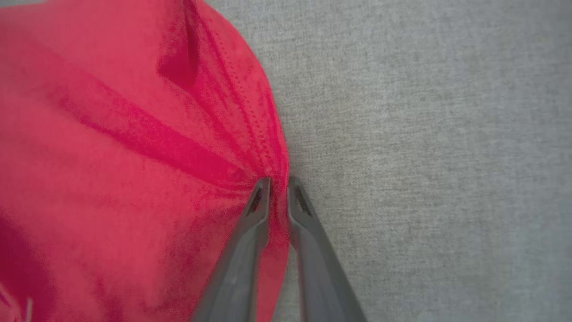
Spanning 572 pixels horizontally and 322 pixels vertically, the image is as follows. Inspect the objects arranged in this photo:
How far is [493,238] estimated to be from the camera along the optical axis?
3.54 inches

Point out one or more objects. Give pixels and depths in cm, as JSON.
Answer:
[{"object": "red jersey", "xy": [112, 157], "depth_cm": 10.7}]

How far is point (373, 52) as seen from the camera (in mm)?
97

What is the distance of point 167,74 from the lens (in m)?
0.10

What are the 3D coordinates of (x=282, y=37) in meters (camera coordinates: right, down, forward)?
(-0.003, -0.066, 0.103)

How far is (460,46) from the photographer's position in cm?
9.3

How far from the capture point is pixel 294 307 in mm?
102

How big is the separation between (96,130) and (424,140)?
156 millimetres

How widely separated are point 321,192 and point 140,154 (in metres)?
0.09

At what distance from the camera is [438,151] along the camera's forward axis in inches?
3.66

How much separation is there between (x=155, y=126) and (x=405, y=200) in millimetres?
125

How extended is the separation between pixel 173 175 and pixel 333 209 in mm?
81

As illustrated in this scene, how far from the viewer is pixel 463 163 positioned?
0.300 ft

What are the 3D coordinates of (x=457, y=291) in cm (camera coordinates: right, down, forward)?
(7.5, 5.1, 9.3)

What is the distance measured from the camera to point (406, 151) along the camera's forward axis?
9.5 cm
